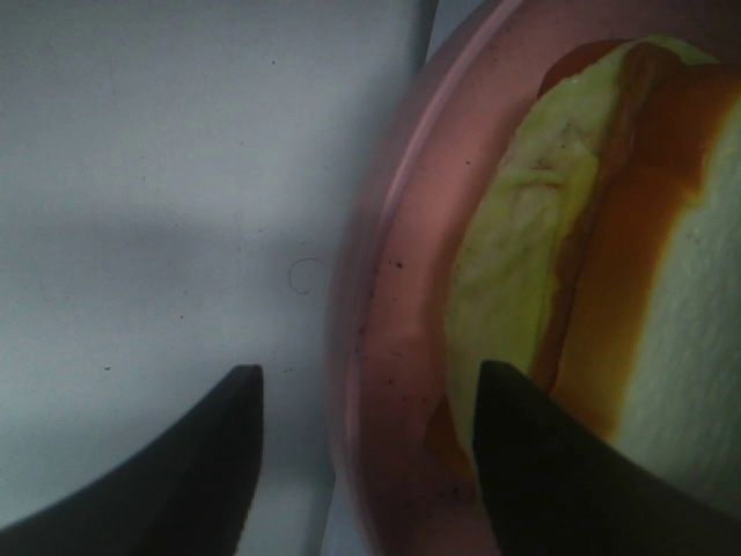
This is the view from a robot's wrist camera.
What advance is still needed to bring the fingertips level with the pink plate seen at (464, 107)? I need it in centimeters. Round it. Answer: Roughly 6 centimeters.
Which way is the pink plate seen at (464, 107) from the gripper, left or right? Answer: Right, I think.
